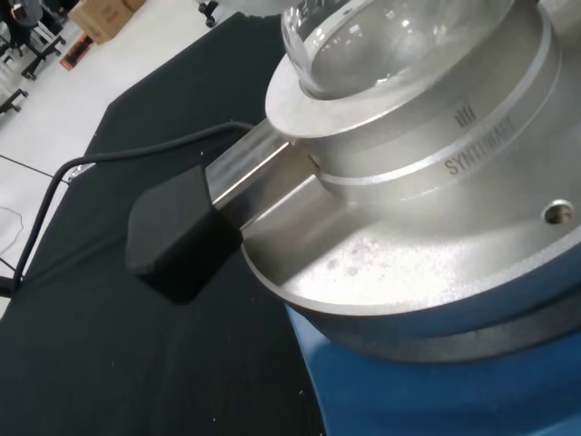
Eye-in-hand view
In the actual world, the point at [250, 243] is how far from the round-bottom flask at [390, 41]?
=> 7.2 centimeters.
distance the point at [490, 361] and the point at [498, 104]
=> 6.2 centimeters.
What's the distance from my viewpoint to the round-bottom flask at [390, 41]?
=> 13.1 centimeters.
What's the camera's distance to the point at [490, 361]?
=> 13.7 centimeters.
